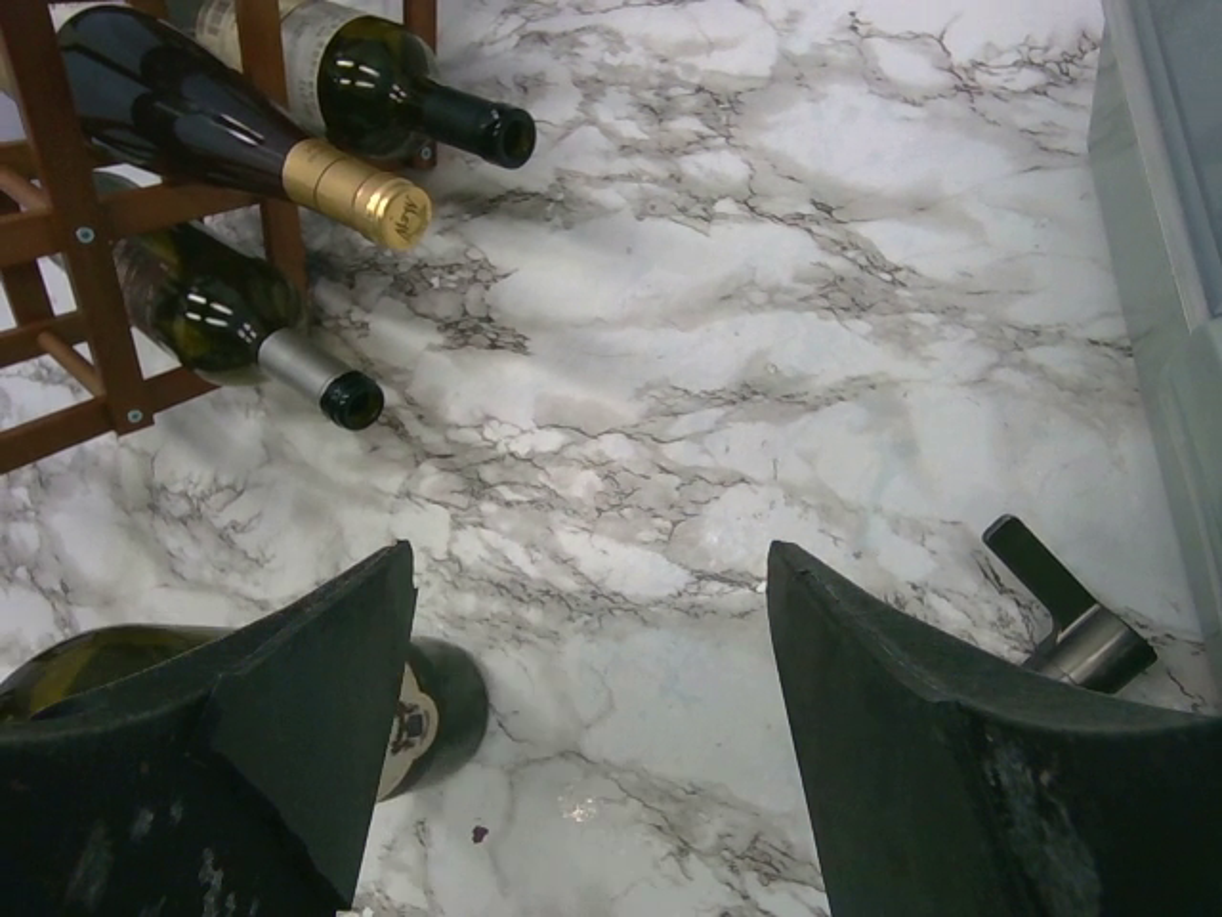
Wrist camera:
[request] Is the black cap seen at (354, 400) positioned on the right or on the left of the wine rack seen at (58, 214), as seen in the image?
[reply] right
[request] Answer up or down. In the frame, which way is the black cap seen at (354, 400) from the wine rack seen at (58, 214)?
[reply] down
[request] Would a finger opening of 6 cm be wide enough for the black cap seen at (354, 400)? Answer yes or no.
[reply] Yes
